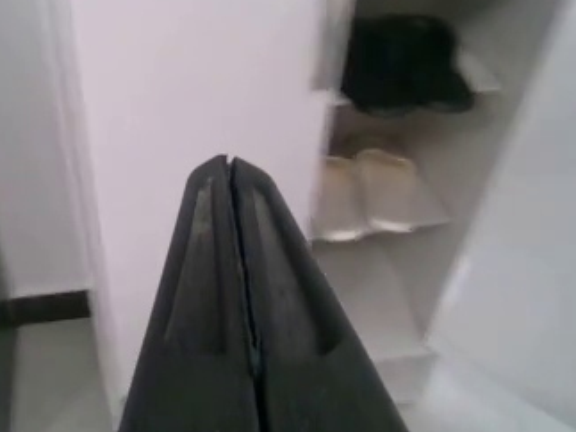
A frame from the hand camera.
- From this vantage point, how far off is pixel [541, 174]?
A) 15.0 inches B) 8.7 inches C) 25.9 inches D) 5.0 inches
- C
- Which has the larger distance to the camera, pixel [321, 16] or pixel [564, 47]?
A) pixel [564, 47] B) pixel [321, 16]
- A
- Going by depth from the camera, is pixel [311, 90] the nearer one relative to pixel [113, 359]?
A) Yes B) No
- A
